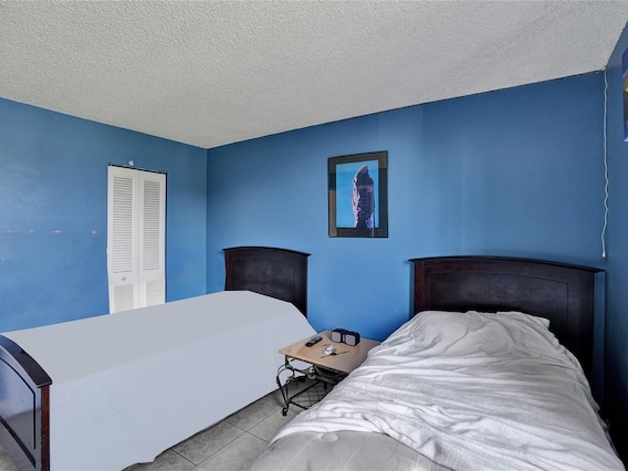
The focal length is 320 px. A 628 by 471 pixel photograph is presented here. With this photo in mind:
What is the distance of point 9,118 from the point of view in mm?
2523

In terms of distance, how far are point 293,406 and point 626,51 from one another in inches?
119

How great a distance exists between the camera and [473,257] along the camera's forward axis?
2.24 meters

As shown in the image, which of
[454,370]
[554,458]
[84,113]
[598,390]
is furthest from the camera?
[84,113]

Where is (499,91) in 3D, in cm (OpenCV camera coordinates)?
(131, -102, 223)

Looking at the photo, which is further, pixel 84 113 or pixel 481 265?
pixel 84 113

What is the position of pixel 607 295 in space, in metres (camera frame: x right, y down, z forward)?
(1.73, 0.35, 1.85)

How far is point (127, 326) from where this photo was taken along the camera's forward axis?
2411mm

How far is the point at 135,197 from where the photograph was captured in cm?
332

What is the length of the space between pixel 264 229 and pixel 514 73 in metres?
2.53

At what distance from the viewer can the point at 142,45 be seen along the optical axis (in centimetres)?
176

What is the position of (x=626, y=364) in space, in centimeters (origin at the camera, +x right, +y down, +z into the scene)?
(152, 63, 152)

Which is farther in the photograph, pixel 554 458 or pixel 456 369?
pixel 456 369

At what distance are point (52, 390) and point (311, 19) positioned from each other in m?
2.17

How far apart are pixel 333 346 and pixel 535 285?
1477 mm

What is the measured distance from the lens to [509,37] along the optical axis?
1641mm

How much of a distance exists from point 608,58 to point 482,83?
64 centimetres

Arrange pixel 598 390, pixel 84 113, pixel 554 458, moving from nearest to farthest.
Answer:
pixel 554 458
pixel 598 390
pixel 84 113

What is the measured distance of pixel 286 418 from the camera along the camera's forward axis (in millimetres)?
2433

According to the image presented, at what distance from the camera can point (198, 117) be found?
2898 millimetres

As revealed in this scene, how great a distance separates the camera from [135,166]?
330cm

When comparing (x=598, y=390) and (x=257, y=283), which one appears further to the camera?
(x=257, y=283)

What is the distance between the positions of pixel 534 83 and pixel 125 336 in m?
3.26
